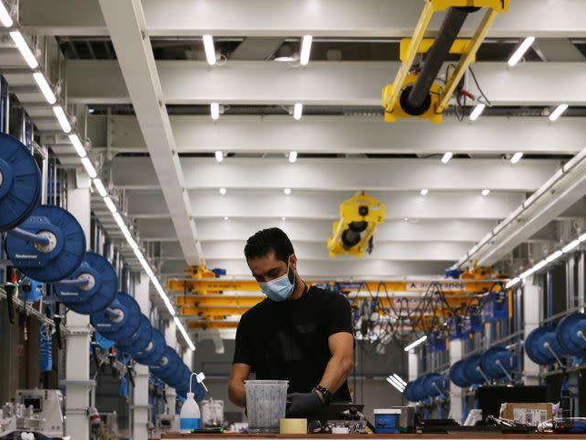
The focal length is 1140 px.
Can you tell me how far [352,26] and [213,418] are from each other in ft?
33.8

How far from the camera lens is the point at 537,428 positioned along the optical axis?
5.21m

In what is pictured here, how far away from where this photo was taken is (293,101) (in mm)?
12273

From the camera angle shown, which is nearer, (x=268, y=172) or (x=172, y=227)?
(x=268, y=172)

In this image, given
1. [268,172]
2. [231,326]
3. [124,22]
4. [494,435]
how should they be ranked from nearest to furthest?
[494,435], [124,22], [268,172], [231,326]

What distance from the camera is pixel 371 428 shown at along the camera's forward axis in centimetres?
505

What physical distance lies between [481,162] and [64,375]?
6.63 metres

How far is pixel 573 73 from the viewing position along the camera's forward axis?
40.9 feet

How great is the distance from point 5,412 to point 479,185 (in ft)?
25.5

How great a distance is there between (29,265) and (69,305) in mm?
2369

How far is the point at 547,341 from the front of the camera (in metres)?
18.6

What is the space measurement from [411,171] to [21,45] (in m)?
7.89

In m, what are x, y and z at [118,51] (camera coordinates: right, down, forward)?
(-1.53, -1.48, 9.98)

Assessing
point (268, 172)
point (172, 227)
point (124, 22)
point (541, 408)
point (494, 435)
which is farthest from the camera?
point (172, 227)

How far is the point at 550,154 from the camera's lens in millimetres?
16014

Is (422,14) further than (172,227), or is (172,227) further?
(172,227)

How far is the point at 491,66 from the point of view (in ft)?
40.7

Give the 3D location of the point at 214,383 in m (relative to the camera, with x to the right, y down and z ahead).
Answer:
(-3.03, 6.33, 44.04)

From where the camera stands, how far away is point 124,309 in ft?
49.1

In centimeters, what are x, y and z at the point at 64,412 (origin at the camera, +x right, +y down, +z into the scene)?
(-313, 263, 1549)

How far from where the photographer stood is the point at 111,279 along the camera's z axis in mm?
12405

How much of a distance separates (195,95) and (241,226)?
7591 mm
